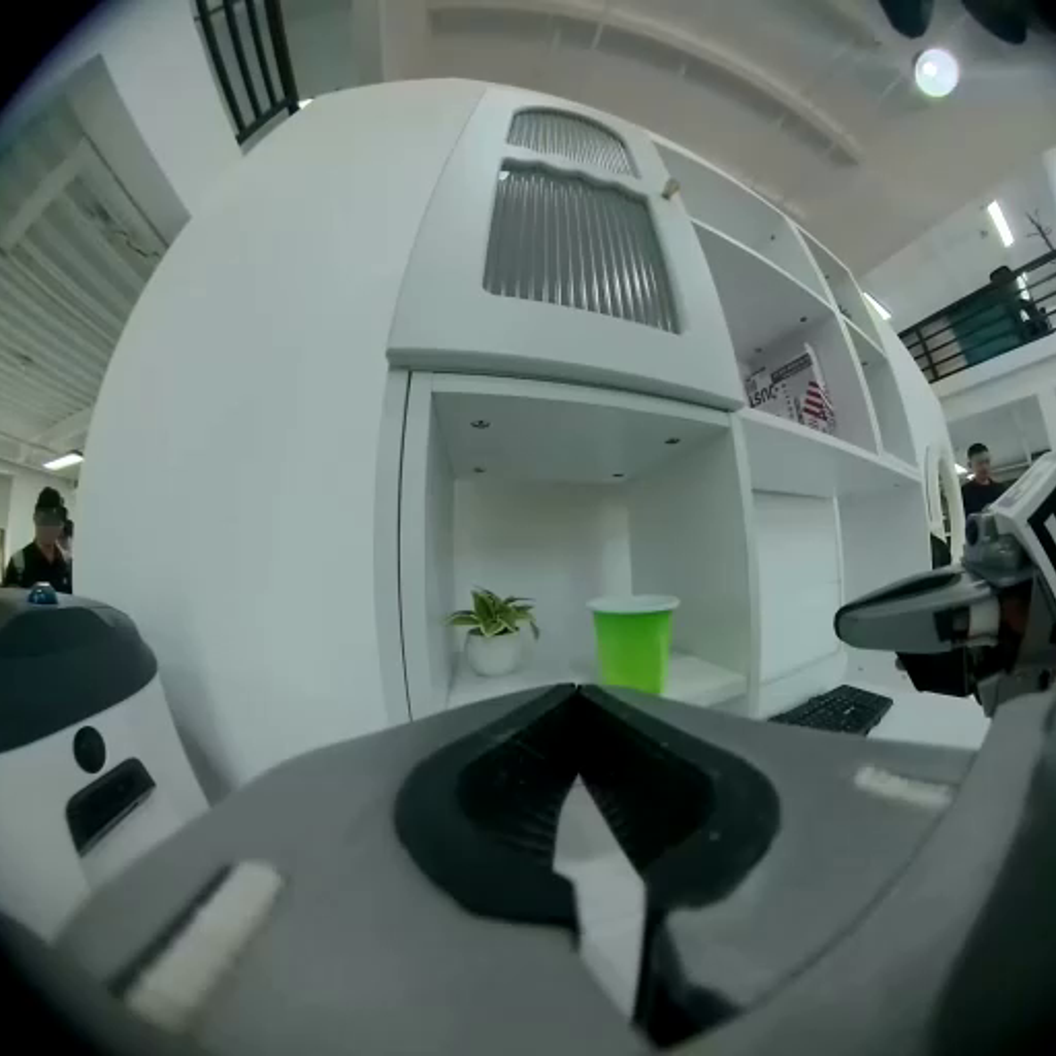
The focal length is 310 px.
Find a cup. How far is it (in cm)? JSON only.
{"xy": [632, 642], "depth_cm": 21.2}
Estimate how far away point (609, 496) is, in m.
0.521
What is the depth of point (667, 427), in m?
0.265
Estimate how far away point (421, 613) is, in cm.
17.0
